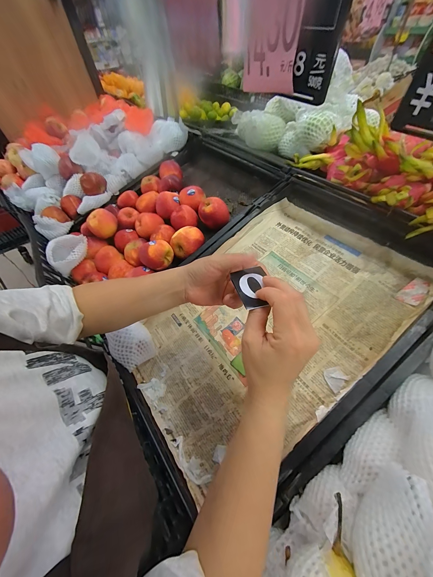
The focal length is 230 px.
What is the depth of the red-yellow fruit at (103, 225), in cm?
61.9
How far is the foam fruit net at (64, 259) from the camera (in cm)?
56.6
